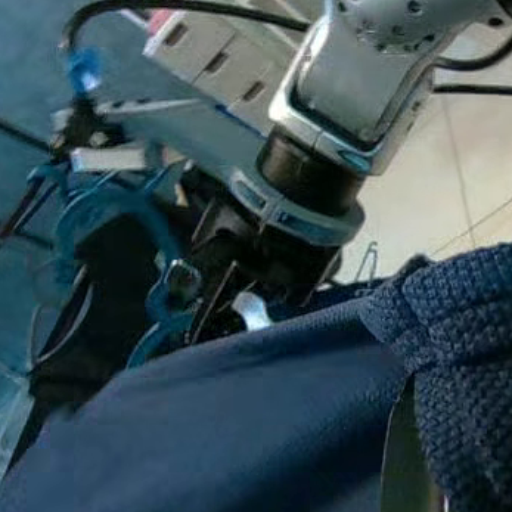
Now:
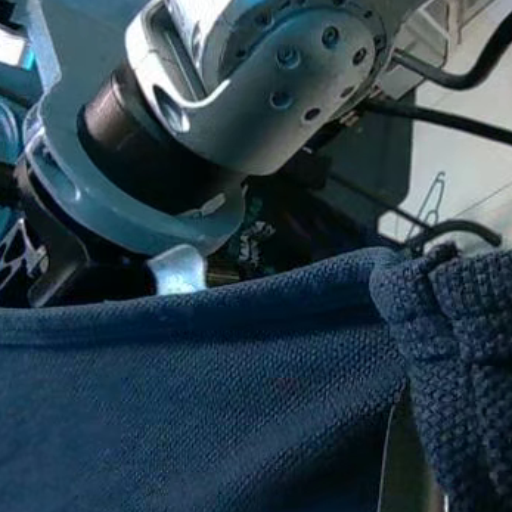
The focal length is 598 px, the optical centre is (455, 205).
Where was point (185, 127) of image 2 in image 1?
moved
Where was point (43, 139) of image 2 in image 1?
moved
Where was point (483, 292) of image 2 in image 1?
moved
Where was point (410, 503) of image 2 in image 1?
on the gripper
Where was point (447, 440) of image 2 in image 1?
on the gripper
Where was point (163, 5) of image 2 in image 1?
moved
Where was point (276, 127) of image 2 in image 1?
moved
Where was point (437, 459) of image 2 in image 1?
on the gripper
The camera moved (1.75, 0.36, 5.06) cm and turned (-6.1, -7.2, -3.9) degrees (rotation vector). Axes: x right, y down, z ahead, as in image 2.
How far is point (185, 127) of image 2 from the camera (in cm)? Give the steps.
Same point in image 1: it moved, so can't triangulate
Estimated depth ≈ 17.7 cm
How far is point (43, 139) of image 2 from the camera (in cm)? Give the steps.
Same point in image 1: it moved, so can't triangulate
Estimated depth ≈ 18.2 cm
